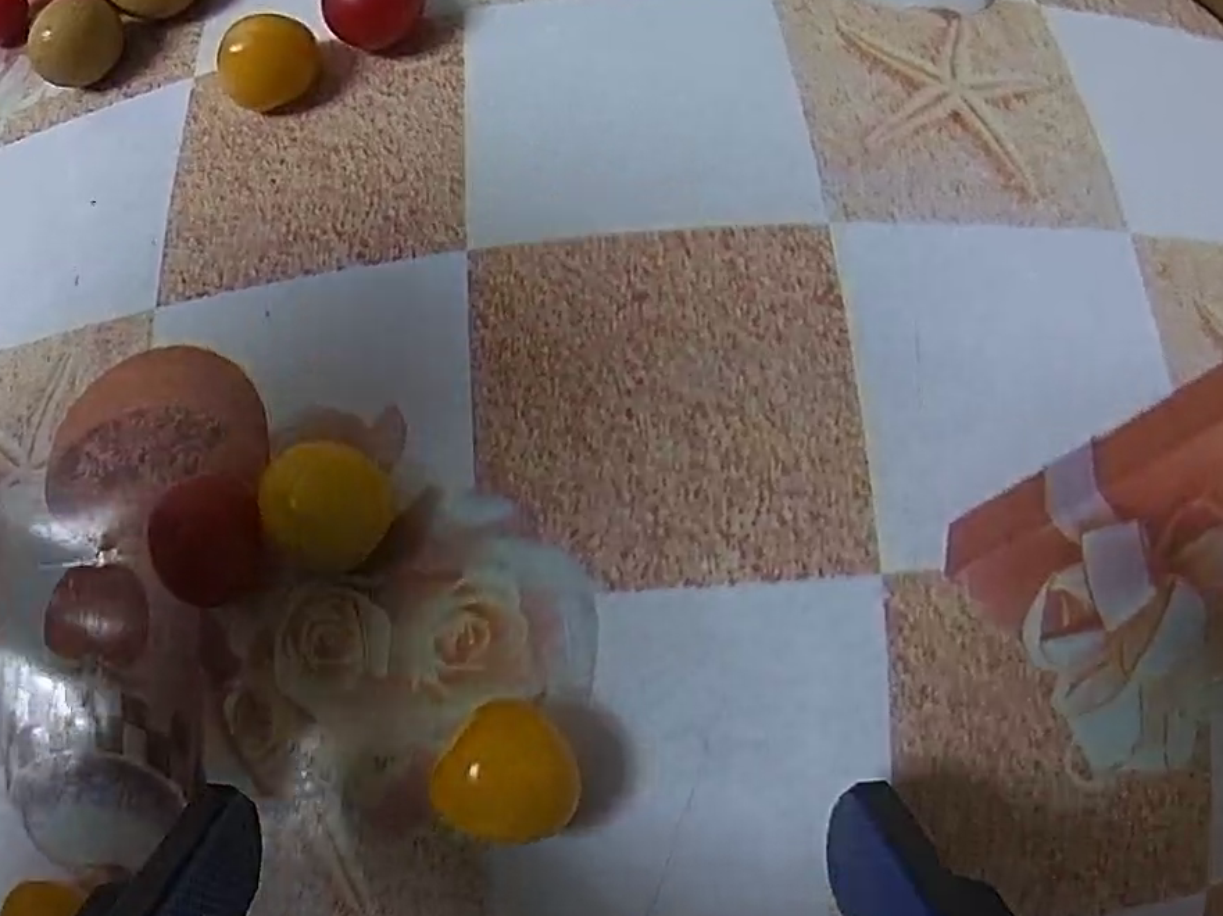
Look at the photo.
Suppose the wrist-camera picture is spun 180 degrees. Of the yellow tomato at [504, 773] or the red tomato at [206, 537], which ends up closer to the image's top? the yellow tomato
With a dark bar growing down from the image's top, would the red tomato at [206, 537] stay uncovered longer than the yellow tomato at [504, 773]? no
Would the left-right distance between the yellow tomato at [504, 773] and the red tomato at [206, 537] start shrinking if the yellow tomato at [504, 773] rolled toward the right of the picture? no
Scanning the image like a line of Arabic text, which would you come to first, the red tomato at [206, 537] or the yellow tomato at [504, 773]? the yellow tomato
